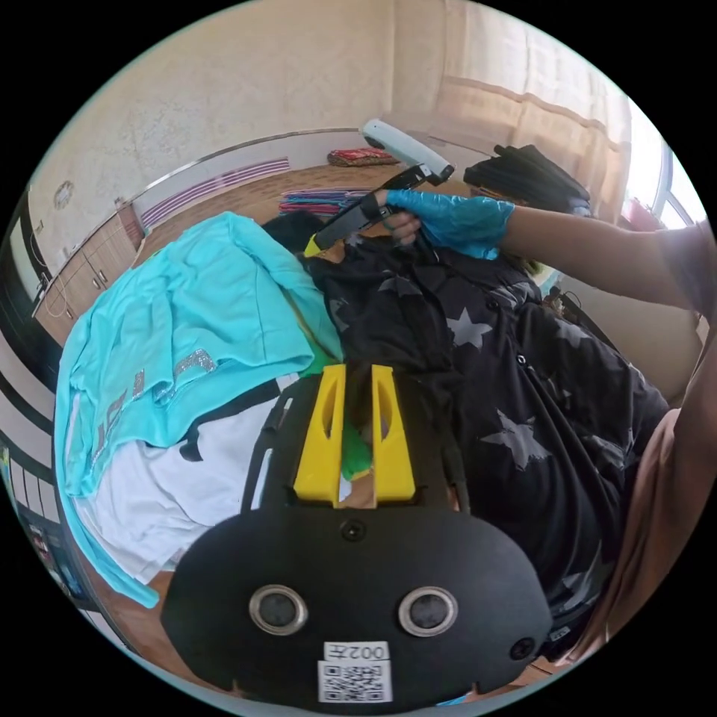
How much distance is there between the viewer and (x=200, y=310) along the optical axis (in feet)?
0.778

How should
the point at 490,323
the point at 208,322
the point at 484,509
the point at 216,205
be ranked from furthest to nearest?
the point at 216,205
the point at 490,323
the point at 208,322
the point at 484,509

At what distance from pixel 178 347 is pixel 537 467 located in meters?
0.458

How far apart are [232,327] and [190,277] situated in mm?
203

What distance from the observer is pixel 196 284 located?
0.280 meters

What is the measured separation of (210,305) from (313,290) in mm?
154

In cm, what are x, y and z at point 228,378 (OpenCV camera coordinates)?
(-13.8, 1.4, 19.1)

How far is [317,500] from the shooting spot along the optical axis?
0.196 feet

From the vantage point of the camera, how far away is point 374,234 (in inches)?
19.84

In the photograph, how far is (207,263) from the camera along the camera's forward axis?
302mm

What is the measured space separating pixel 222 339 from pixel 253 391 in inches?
3.29

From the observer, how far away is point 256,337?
0.223 metres

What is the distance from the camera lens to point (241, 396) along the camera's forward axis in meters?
0.185

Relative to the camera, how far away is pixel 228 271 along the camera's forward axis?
0.288 m

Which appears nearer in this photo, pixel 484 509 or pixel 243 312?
pixel 484 509

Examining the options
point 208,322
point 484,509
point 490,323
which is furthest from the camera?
point 490,323

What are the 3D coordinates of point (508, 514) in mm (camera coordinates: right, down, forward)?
(152, 155, 154)

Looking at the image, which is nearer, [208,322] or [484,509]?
[484,509]

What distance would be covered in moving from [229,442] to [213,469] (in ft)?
0.119

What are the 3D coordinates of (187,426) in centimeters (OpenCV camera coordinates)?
(-18.3, 6.4, 17.0)

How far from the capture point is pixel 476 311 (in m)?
0.319

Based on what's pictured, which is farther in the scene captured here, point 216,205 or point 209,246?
point 216,205

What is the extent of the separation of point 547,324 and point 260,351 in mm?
480
